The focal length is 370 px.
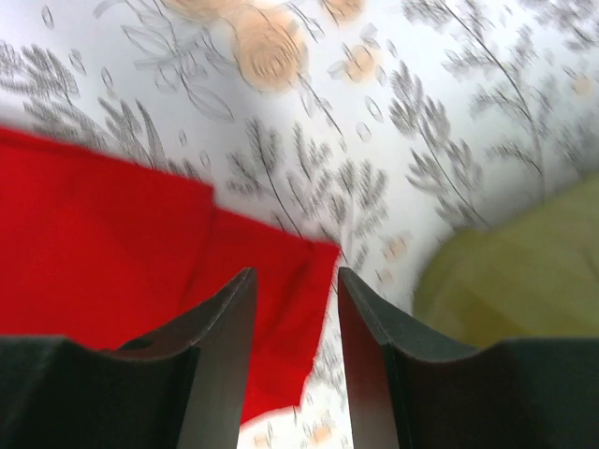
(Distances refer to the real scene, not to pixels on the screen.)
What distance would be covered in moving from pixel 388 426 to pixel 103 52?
0.495ft

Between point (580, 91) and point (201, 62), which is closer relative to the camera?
point (201, 62)

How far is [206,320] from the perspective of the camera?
91 mm

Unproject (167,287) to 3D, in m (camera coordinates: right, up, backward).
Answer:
(-0.063, -0.028, -0.173)

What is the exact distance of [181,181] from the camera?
0.159 meters

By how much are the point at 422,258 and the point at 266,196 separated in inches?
4.00

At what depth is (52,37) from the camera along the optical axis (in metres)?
0.129

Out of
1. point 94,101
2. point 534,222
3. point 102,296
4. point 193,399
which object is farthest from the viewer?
point 534,222

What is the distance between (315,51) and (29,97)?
112 mm

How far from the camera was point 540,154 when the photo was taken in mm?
209

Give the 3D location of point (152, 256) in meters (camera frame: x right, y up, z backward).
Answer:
(-0.067, -0.013, -0.166)

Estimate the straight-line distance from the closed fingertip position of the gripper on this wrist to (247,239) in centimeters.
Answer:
4.0

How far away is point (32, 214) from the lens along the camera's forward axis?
0.481ft

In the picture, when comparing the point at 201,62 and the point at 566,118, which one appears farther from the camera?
the point at 566,118

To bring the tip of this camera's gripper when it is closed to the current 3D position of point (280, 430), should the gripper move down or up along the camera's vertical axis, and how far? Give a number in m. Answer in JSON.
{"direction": "down", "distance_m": 0.112}

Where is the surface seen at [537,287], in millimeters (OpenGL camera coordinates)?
(99, -25, -152)

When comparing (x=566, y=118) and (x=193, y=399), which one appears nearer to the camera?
(x=193, y=399)

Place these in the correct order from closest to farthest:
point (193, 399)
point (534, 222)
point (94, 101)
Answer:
point (193, 399) < point (94, 101) < point (534, 222)

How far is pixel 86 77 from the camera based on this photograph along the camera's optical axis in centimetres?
13.6

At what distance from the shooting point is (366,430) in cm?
8.8

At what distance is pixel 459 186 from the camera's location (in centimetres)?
20.1

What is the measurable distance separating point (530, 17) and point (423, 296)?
152mm

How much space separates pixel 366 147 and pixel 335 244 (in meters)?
0.052

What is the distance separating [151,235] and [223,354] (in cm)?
9.4

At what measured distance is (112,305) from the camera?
16.9cm

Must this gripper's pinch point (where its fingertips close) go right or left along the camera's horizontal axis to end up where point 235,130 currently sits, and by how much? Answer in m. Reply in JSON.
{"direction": "left", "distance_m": 0.026}

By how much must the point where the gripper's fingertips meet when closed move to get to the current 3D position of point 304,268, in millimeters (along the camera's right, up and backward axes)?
(4, -2, -42)
